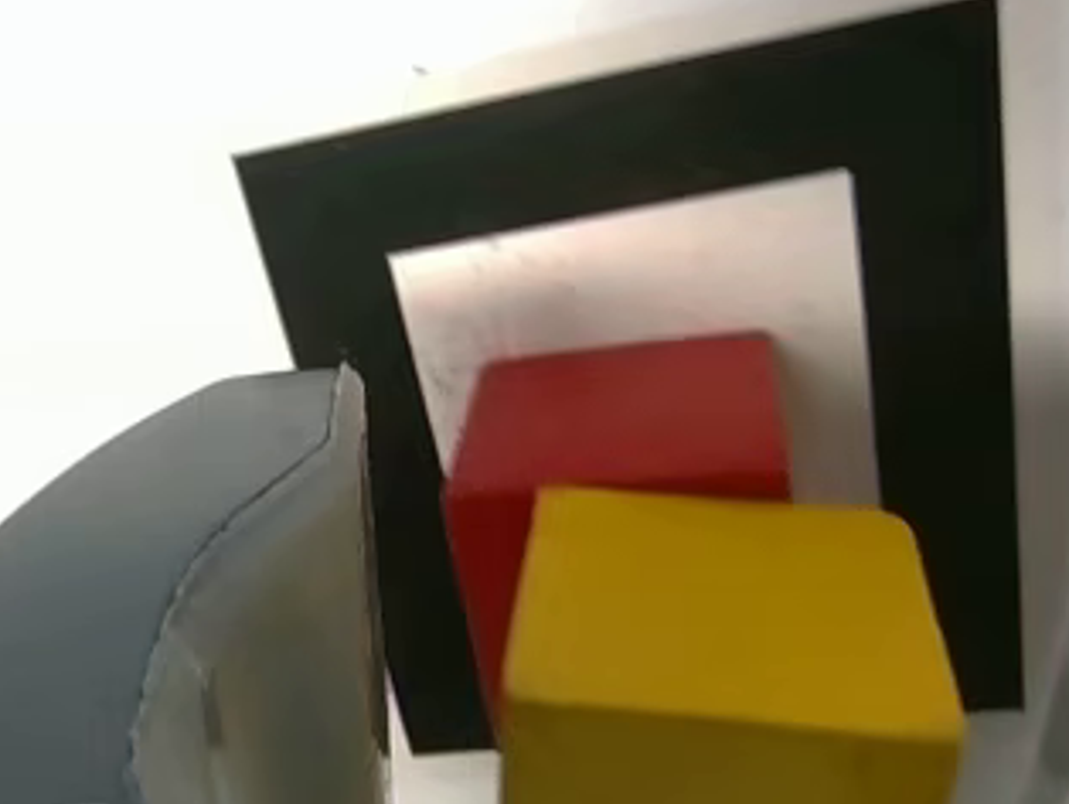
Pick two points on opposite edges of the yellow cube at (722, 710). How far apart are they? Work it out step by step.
Actual size ~ 3.9 cm
Edge pixels: (507, 694), (961, 729)
Size in pixels = sqrt((961 - 507)**2 + (729 - 694)**2) = 455 px
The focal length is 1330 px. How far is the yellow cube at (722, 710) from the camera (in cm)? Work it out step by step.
Depth = focal length * actual size / size in pixels = 1330 * 3.9 / 455 = 11.4 cm
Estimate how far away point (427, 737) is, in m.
0.228
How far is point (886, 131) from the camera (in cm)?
16.5
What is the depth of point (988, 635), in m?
0.196
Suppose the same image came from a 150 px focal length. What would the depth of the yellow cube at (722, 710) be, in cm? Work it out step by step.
Depth = focal length * actual size / size in pixels = 150 * 3.9 / 455 = 1.3 cm
